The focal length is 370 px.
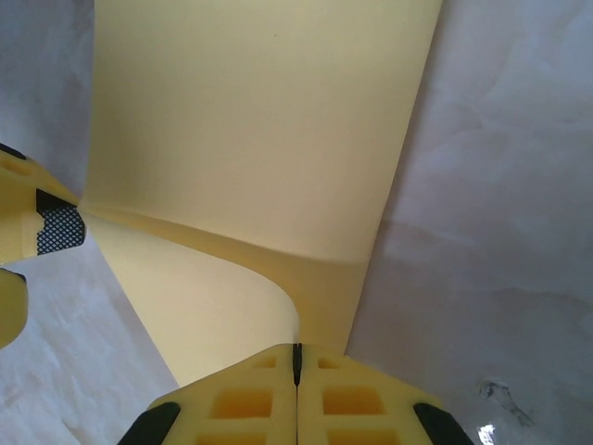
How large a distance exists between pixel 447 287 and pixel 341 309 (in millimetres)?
31

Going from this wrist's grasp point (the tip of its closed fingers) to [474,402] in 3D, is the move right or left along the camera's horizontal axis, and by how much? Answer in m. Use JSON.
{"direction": "right", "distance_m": 0.046}

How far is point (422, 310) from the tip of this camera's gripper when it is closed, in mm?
36

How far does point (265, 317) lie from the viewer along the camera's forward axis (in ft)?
0.392

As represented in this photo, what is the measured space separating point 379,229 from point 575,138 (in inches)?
1.95

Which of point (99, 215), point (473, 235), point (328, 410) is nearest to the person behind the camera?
point (328, 410)

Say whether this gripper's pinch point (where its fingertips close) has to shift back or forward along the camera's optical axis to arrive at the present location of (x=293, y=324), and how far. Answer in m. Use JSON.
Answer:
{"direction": "forward", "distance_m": 0.022}

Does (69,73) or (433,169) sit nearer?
(433,169)

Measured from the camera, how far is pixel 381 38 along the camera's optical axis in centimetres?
9.8

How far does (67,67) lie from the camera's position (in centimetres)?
15.9

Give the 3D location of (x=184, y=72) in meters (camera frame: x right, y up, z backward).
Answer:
(-0.040, 0.054, -0.128)

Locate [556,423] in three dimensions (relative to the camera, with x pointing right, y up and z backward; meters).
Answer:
(0.063, -0.047, -0.087)

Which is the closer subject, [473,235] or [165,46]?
[473,235]

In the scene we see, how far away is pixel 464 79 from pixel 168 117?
0.325ft

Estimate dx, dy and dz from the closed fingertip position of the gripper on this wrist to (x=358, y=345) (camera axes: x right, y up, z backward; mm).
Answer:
(18, 0, -15)

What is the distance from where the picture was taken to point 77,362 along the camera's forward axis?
0.170 m

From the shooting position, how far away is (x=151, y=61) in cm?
13.5

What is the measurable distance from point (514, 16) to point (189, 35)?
10.0cm

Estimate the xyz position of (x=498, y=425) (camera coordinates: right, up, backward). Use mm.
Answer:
(52, -51, -93)

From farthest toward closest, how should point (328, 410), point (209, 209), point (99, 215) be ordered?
point (99, 215) > point (209, 209) > point (328, 410)

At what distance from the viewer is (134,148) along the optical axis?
0.467 feet

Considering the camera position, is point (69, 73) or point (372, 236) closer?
point (372, 236)

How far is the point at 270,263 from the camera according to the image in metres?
0.118

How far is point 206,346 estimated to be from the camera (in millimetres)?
132

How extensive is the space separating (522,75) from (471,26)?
1.8 centimetres

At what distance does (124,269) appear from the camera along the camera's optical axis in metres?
0.151

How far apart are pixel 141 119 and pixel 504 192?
0.414ft
